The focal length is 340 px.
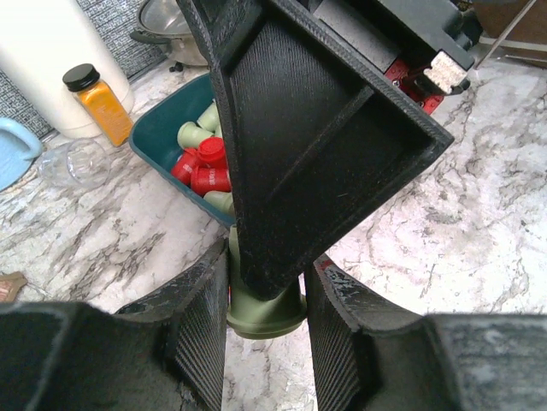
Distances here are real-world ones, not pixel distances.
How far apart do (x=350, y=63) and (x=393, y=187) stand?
3.5 cm

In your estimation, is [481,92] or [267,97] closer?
[267,97]

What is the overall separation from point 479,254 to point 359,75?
0.272 meters

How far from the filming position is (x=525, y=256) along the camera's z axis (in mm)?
283

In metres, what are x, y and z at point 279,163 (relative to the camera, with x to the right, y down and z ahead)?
(0.002, -0.013, 0.103)

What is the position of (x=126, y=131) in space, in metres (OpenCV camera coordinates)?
(-0.210, -0.108, 0.479)

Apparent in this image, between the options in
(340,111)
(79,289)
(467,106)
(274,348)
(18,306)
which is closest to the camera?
(18,306)

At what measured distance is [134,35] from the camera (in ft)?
1.654

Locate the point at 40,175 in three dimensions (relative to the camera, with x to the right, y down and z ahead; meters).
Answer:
(-0.339, -0.045, 0.483)

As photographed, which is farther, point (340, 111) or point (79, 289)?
point (79, 289)

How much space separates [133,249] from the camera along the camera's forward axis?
368 millimetres

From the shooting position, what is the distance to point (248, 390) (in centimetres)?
26.2

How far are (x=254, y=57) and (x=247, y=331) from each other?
0.327 feet

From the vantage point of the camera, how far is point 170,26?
59.8 cm

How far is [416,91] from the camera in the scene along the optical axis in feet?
0.327

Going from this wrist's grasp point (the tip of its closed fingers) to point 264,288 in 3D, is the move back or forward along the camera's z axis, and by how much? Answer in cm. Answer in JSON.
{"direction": "back", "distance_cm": 3.0}

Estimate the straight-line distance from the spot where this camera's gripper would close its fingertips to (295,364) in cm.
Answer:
16.2

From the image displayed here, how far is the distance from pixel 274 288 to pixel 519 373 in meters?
0.091

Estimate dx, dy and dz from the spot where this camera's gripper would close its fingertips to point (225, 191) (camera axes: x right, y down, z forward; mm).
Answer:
(-47, -35, 223)

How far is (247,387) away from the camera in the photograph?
264 mm

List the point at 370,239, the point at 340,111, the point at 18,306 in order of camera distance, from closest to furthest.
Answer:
the point at 18,306 < the point at 340,111 < the point at 370,239

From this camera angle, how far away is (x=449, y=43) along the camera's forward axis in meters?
0.084

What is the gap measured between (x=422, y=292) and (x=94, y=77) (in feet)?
1.466

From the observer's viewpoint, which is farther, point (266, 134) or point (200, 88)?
point (200, 88)

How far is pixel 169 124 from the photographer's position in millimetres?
430

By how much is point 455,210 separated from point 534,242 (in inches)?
2.66

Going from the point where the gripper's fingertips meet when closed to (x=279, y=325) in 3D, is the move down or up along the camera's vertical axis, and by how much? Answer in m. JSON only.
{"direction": "down", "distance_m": 0.029}
